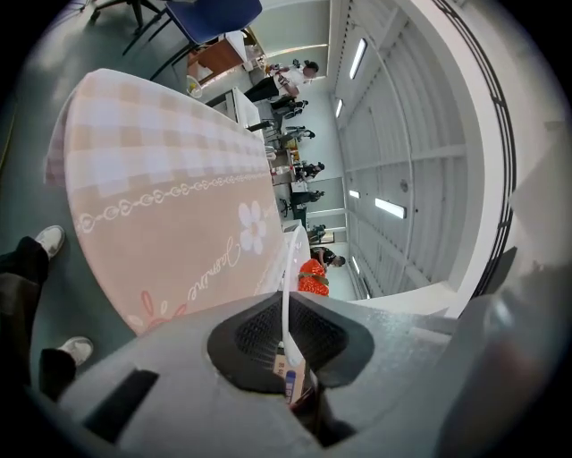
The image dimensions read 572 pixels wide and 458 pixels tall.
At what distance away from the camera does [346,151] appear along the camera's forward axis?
4417 millimetres

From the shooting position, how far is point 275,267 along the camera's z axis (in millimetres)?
547

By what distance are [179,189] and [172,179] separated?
0.064ft

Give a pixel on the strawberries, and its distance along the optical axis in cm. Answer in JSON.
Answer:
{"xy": [314, 277], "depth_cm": 14.3}

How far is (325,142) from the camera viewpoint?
4.395 metres

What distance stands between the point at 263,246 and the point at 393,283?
12.700 ft

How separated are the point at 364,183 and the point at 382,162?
4.988 feet

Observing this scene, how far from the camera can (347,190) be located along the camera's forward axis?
486.2 cm

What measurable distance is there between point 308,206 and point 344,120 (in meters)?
3.401

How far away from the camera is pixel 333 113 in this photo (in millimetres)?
3895

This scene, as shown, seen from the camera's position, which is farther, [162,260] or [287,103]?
[287,103]

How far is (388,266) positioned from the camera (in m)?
3.020

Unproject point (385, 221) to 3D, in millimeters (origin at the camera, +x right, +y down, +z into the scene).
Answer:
(2565, -132, 3022)

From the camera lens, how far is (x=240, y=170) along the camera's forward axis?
0.373m

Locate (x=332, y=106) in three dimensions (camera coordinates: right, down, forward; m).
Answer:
(1.665, -4.337, 3.802)

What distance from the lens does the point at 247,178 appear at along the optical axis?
406 millimetres

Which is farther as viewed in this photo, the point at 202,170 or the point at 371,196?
the point at 371,196

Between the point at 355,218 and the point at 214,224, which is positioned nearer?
the point at 214,224
